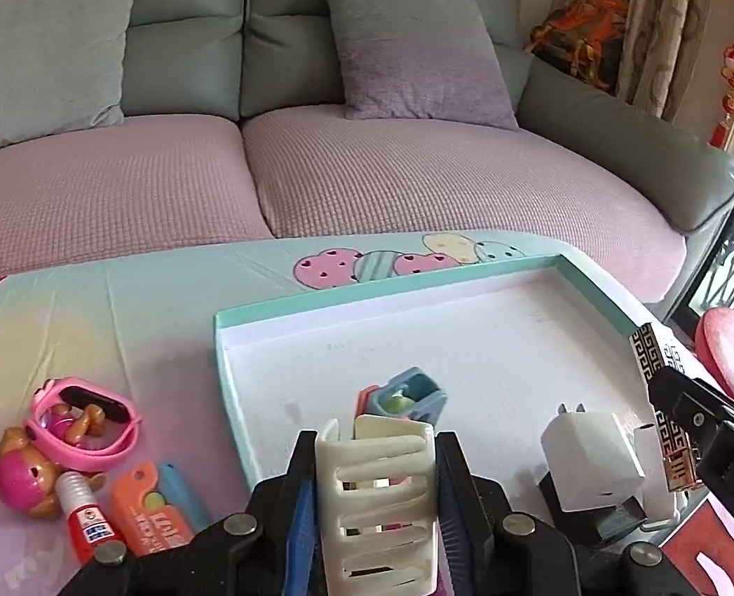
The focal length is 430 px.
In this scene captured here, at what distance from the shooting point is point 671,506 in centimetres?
16.2

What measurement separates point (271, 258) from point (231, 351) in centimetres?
11.5

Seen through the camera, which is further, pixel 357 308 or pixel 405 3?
pixel 405 3

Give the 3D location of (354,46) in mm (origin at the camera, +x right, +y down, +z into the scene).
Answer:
(-26, -494, 740)

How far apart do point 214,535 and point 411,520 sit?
5.2 centimetres

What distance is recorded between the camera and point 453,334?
29.9cm

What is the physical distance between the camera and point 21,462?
145mm

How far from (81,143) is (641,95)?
4.432 ft

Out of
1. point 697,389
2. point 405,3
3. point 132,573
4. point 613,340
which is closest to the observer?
point 132,573

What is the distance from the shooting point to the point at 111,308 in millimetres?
279

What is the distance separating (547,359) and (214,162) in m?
0.491

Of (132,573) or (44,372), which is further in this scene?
(44,372)

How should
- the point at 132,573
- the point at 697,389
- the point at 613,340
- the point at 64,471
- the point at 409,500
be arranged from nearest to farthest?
the point at 132,573, the point at 409,500, the point at 697,389, the point at 64,471, the point at 613,340

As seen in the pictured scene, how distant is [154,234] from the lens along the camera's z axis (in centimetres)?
39.2

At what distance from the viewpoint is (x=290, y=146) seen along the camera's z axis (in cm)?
63.0

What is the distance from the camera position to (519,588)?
0.059 m

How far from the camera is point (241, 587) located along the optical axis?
0.061 m

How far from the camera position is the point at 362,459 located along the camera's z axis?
0.099 metres

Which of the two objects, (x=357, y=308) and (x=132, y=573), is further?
(x=357, y=308)

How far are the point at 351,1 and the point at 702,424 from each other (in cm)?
91.6

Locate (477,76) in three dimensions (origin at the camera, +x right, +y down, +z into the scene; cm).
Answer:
(23.3, -48.2, 82.2)

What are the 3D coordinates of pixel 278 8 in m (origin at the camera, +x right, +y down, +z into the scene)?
(-0.201, -0.669, 0.810)

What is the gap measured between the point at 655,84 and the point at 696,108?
0.145m
